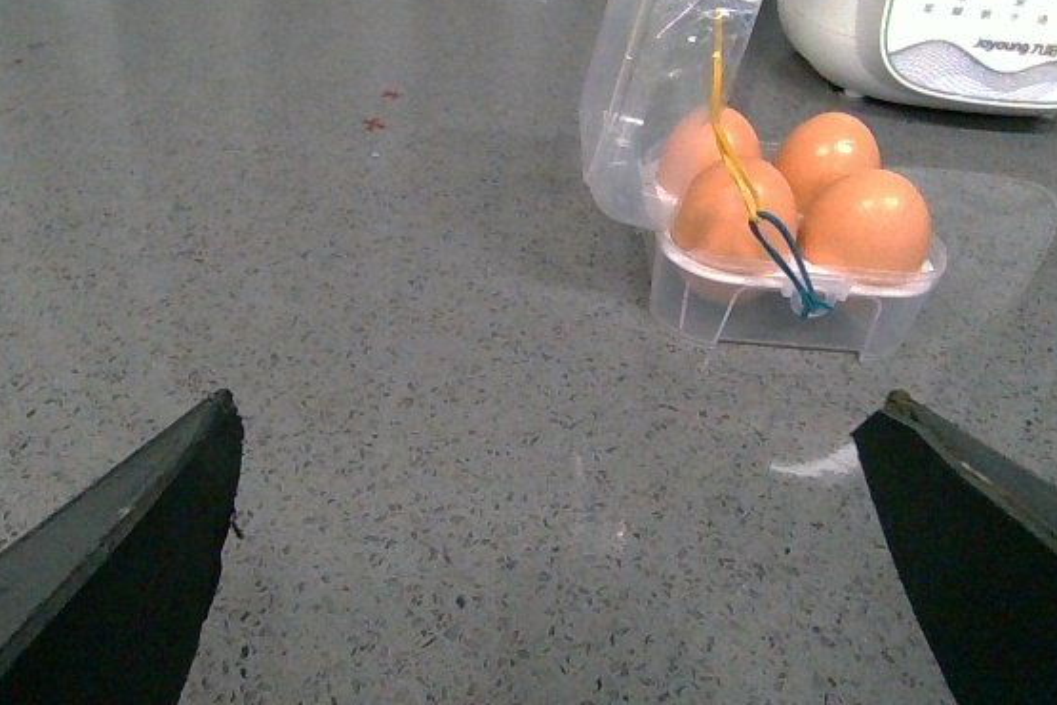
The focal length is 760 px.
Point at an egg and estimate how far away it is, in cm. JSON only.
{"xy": [867, 223], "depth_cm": 24.8}
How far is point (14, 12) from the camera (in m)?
0.584
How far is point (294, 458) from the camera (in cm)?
21.7
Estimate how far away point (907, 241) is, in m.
0.248
